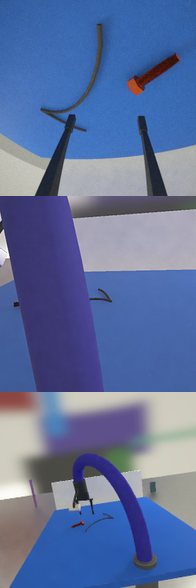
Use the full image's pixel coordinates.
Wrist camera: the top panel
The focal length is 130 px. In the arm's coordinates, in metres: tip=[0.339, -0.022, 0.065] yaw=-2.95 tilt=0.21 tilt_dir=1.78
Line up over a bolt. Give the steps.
Bolt: at (151, 75)
Spot straight below the gripper: (108, 79)
Offset right in the image ≈ 0.061 m
Offset up in the image ≈ 0.024 m
Image right, in the arm's axes = (cos(yaw), sin(yaw)) = (cos(-2.95), sin(-2.95)) = (-0.982, -0.190)
Image up, in the arm's axes = (-sin(yaw), cos(yaw)) = (0.190, -0.982)
Move = offset right · image right + offset up · image up = 0.061 · (-0.982, -0.190) + 0.024 · (0.190, -0.982) = (-0.055, -0.035) m
Goal = tip + move = (0.339, -0.022) + (-0.055, -0.035) = (0.284, -0.057) m
Length of the move = √((-0.055)² + (-0.035)²) = 0.065 m
Lined up already (within 0.02 m)? 0.065 ≥ 0.02, so no
